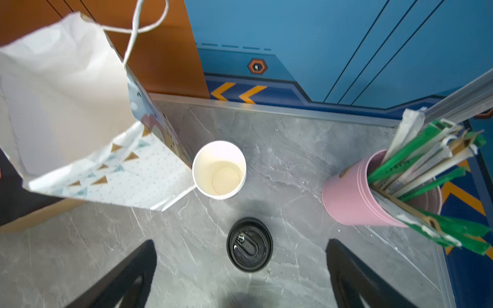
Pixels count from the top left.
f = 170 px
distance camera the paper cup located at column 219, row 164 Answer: Approximately 33.9cm
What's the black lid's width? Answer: Approximately 8.7cm
